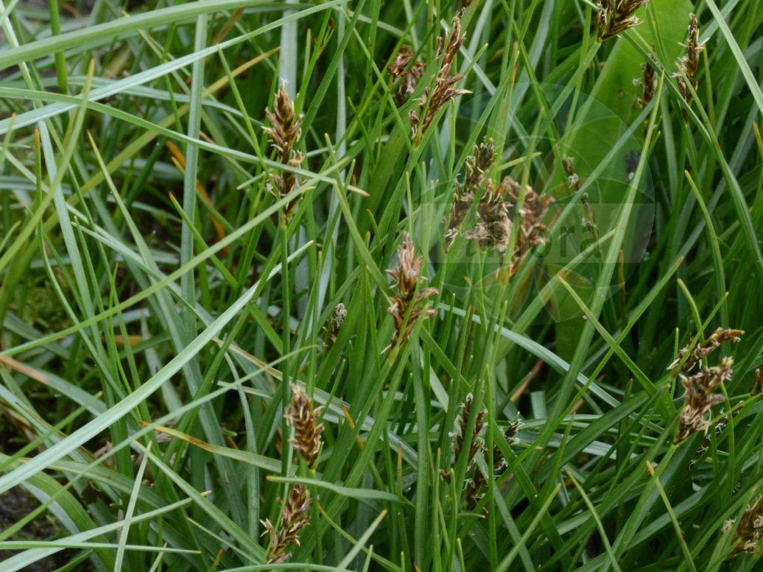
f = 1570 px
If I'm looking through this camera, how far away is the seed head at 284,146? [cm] 23.0 centimetres
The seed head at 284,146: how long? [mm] 20 millimetres
